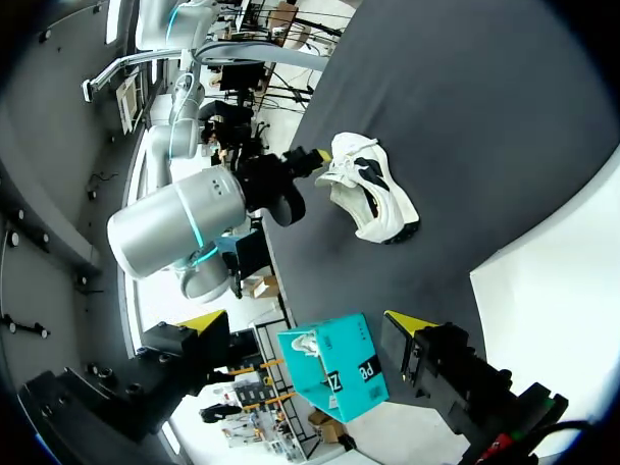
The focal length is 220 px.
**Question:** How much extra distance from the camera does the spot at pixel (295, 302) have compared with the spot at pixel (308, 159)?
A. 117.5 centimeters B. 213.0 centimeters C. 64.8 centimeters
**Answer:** C.

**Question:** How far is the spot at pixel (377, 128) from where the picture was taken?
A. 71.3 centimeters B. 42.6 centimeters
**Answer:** B.

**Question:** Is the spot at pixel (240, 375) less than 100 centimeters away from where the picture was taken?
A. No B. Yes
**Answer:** A.

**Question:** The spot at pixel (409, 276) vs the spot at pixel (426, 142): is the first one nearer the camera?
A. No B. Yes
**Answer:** A.

